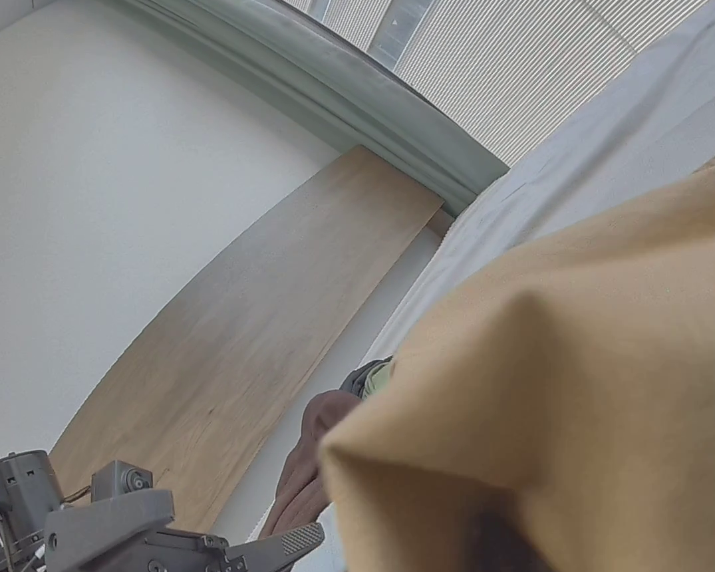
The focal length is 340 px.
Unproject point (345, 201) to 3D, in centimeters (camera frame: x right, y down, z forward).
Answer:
(-4.4, -27.2, 113.5)

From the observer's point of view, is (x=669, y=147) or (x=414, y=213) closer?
(x=669, y=147)

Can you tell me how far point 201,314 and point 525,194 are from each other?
774 mm

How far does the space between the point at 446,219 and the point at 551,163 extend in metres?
0.719

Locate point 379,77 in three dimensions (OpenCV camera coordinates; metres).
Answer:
(0.043, -0.684, 1.067)

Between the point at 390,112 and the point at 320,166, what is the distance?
12.39 inches

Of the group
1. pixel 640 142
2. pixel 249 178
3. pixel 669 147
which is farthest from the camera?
pixel 249 178

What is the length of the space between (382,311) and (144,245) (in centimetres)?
70.8

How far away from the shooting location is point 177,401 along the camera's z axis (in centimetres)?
73.8

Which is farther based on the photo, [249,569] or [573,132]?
[573,132]

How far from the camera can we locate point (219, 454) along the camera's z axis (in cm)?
69.8

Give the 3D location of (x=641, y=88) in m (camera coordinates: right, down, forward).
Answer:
(0.382, -0.308, 0.356)

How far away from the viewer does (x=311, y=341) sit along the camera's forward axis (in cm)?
87.8

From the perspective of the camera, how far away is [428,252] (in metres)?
1.184

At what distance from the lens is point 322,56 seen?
1070 mm

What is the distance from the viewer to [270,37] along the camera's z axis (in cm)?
110.2

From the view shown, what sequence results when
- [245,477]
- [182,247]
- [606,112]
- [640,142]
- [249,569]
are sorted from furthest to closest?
[182,247], [245,477], [606,112], [640,142], [249,569]

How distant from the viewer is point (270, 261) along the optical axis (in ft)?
3.180

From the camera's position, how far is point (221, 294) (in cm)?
89.2

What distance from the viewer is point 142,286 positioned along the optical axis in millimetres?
883

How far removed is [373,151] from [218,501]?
1.169m

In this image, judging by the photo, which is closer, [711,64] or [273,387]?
[711,64]

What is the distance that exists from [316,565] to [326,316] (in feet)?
2.410
